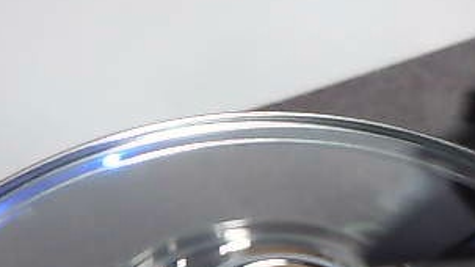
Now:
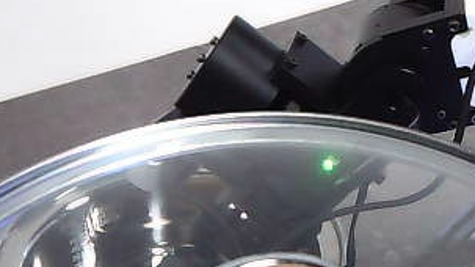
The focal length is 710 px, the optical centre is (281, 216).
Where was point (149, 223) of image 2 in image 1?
out of view
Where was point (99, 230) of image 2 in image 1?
out of view
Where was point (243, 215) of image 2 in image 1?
out of view
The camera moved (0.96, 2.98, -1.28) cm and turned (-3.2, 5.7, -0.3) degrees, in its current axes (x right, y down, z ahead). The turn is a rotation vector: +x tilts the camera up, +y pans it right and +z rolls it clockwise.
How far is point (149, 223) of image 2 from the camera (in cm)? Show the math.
Match in image 1: out of view, so can't triangulate
Depth by eye ≈ 21.1 cm
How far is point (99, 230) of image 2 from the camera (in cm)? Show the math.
Match in image 1: out of view, so can't triangulate
Depth by eye ≈ 20.7 cm
